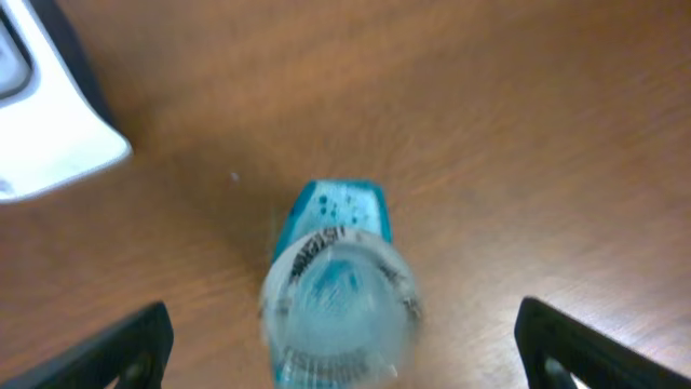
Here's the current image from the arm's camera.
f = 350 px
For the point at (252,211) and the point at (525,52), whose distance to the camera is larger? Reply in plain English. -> The point at (525,52) sits farther back.
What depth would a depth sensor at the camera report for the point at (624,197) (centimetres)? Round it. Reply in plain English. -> The depth is 27cm.
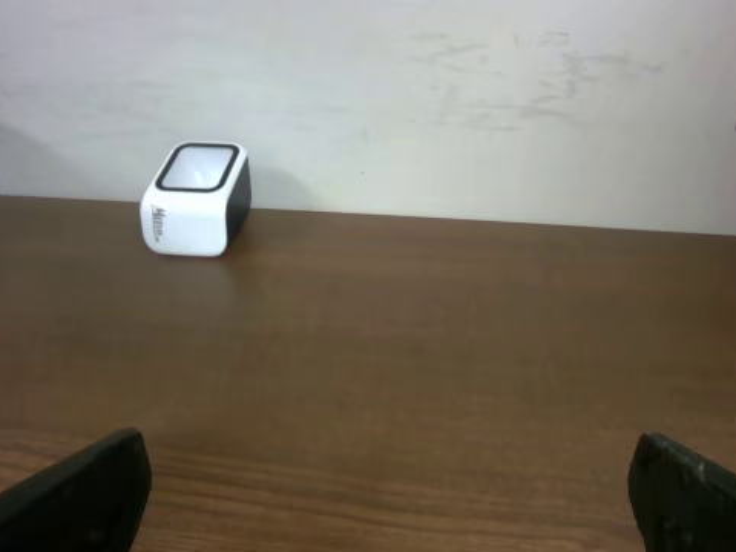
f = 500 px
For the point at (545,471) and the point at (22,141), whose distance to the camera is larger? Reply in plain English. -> The point at (22,141) sits farther back.
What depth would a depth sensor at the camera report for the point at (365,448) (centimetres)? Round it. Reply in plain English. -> The depth is 31cm.
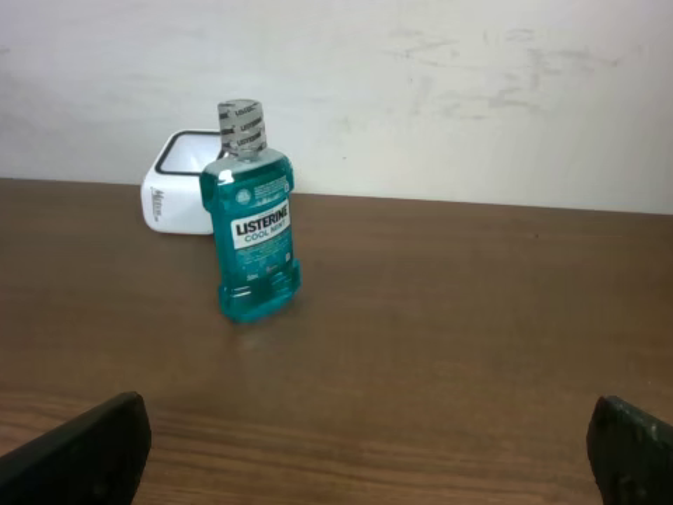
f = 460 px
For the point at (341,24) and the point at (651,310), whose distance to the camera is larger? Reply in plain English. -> The point at (341,24) sits farther back.
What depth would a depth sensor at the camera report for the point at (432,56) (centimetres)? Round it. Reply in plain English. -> The depth is 53cm.
